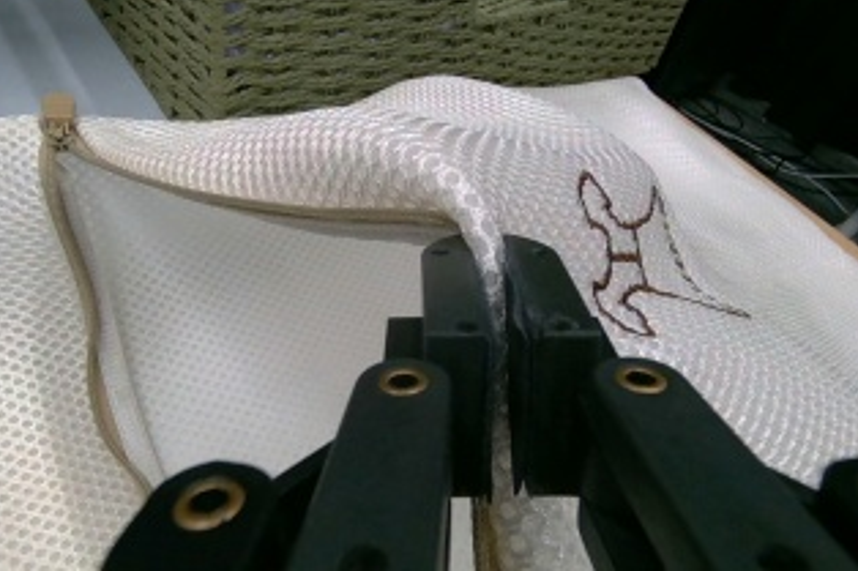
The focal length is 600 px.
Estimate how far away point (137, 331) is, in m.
0.229
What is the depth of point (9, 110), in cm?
30.2
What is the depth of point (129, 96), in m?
0.329
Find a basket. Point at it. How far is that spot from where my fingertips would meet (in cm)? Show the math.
Where the fingertips would meet: at (480, 277), depth ≈ 11.2 cm
Basket: at (266, 25), depth ≈ 25.8 cm
Forward = object depth - fingertip depth = 25.8 - 11.2 = 14.6 cm
Right of the fingertips ≈ -8.2 cm
Down from the fingertips ≈ -10.1 cm
Distance = sqrt(forward^2 + right^2 + down^2) = sqrt(14.6^2 + (-8.2)^2 + (-10.1)^2) = 19.6 cm
